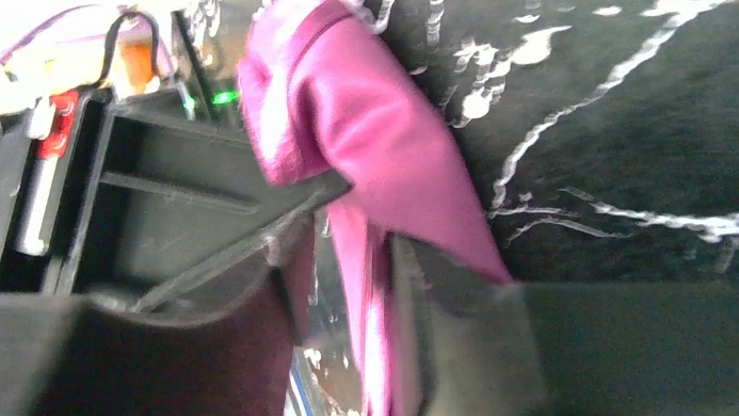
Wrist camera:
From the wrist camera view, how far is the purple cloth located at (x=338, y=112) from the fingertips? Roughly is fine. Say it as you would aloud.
Four centimetres.

